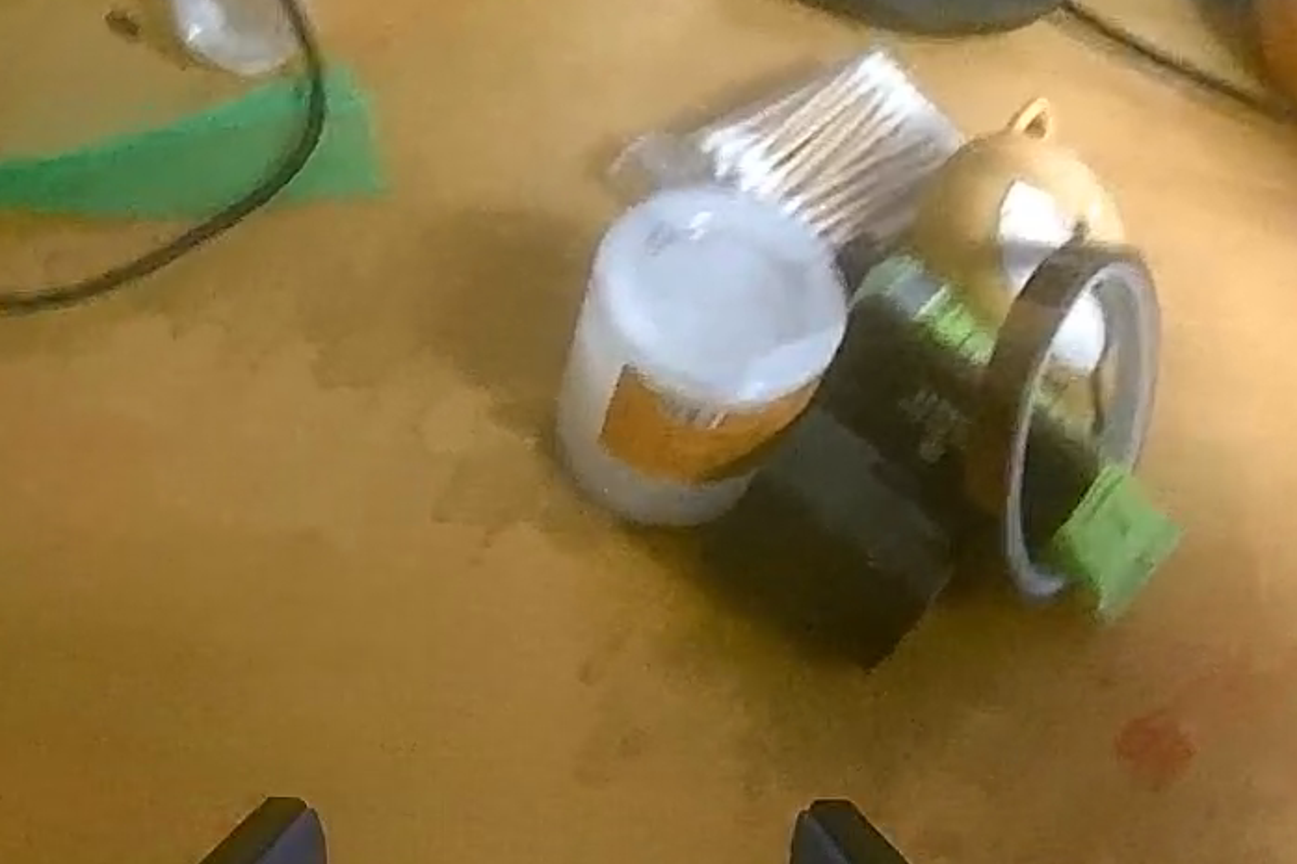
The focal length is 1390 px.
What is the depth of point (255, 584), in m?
0.305
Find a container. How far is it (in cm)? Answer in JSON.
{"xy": [712, 313], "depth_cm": 28.3}
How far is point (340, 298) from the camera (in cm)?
34.4
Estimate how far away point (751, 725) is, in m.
0.307
